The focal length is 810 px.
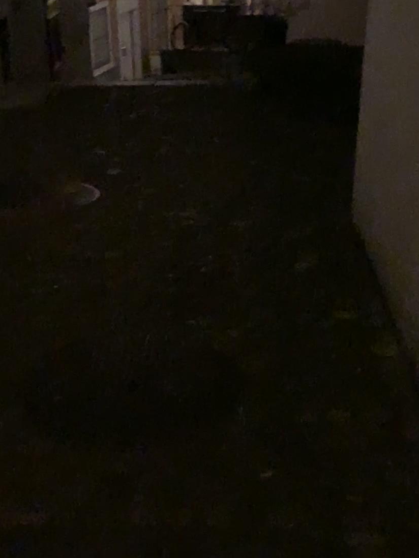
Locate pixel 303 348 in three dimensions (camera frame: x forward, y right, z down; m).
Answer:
(2.84, 0.33, 0.25)

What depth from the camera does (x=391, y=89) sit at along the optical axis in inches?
120

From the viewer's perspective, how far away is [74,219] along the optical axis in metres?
4.16

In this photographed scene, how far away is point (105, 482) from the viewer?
216 cm

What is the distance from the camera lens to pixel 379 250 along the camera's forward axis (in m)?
3.16

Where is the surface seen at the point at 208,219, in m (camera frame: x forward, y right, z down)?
(4.18, -0.01, -0.31)

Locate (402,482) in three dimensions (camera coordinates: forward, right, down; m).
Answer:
(2.13, 0.51, 0.54)

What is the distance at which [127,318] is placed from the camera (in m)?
3.06

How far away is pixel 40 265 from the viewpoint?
3.54m

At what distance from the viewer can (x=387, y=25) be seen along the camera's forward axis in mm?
3046

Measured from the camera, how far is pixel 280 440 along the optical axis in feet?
7.66

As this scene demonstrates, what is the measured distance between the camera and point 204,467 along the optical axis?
87.5 inches
